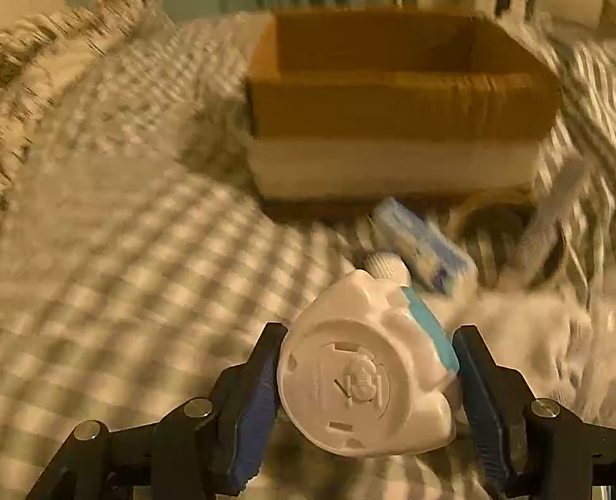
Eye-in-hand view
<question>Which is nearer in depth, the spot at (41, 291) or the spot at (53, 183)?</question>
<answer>The spot at (41, 291)</answer>
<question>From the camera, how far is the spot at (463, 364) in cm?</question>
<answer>9.1 centimetres</answer>
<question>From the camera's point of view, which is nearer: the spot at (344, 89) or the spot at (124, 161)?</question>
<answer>The spot at (344, 89)</answer>
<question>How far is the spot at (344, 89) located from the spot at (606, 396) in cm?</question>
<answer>21.3 centimetres</answer>
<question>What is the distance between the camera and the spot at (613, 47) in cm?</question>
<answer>40.0 centimetres</answer>
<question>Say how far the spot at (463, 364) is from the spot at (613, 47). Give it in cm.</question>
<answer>62.2 centimetres</answer>
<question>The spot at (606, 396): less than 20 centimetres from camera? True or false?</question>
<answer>True</answer>
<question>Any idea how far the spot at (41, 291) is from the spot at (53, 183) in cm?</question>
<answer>14.4 centimetres</answer>
